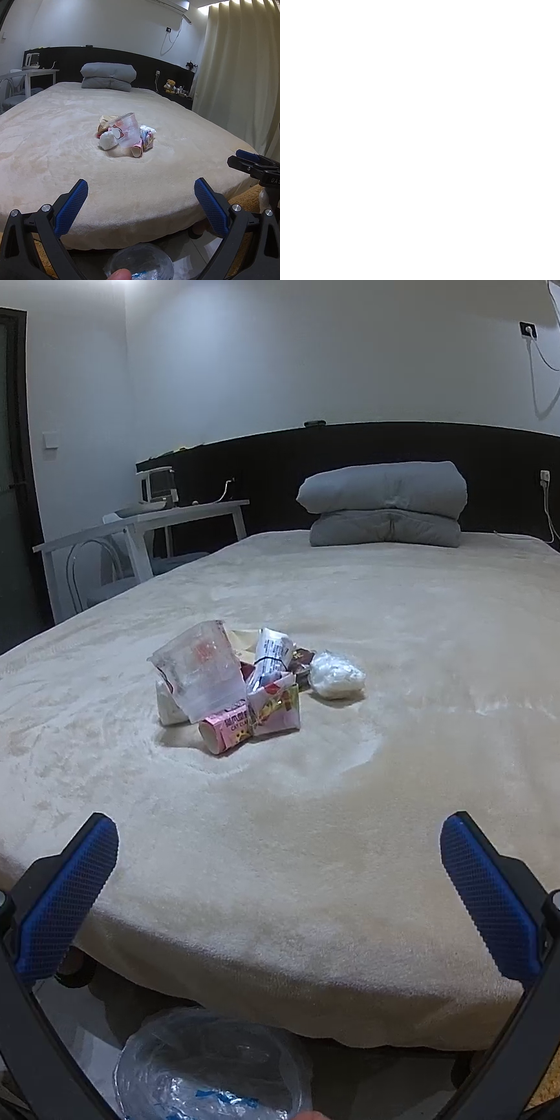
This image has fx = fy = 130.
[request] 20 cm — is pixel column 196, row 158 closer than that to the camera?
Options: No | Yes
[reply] No
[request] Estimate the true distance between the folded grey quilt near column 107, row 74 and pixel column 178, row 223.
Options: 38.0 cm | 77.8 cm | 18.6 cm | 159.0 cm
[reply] 159.0 cm
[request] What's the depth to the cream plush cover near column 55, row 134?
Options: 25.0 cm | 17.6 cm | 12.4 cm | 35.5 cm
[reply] 35.5 cm
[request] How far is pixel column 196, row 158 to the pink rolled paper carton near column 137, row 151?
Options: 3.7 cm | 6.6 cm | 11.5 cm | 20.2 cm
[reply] 20.2 cm
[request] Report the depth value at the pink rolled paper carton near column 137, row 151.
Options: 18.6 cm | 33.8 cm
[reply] 33.8 cm
